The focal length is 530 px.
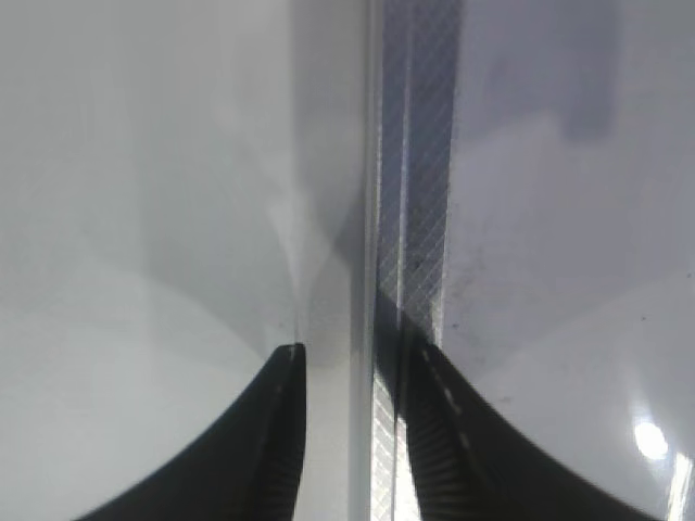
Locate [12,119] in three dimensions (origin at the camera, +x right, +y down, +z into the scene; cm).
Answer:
(-6.8, -2.5, 10.9)

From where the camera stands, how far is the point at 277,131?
0.12m

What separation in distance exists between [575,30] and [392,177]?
0.148 feet

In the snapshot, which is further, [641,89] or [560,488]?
[641,89]

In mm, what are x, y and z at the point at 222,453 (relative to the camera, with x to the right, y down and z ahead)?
(-18, 30, 76)

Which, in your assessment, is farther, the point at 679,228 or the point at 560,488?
the point at 679,228

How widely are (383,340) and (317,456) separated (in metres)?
0.04

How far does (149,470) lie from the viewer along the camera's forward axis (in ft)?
0.44

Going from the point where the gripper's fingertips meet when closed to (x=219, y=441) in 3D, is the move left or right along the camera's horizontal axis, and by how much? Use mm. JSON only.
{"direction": "left", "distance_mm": 21}

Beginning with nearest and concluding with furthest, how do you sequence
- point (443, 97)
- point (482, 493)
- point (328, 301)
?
point (482, 493) → point (443, 97) → point (328, 301)

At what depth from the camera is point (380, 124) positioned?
110 mm

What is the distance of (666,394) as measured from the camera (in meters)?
0.13

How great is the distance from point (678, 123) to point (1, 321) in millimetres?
153

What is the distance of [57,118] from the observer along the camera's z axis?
0.11m

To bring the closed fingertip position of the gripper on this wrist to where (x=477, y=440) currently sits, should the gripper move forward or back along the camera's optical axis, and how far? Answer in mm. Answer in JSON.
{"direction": "back", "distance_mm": 41}

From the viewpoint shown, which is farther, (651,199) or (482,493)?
(651,199)

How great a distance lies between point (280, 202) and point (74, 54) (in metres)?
0.05

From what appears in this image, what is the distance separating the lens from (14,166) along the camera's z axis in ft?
0.37

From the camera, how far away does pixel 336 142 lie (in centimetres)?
11.8

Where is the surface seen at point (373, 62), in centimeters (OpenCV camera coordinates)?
(0.5, -3.6, 10.8)

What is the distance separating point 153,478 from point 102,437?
0.07 meters

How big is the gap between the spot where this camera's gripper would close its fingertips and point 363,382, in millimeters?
11

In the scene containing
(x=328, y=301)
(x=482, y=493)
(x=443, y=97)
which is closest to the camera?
(x=482, y=493)

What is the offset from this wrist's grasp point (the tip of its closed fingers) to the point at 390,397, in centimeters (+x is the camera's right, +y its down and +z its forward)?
(0.8, 0.5, 0.5)

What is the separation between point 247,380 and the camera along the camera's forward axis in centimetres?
13.1

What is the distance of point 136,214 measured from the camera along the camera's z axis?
0.12 meters

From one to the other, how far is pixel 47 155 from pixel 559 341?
121mm
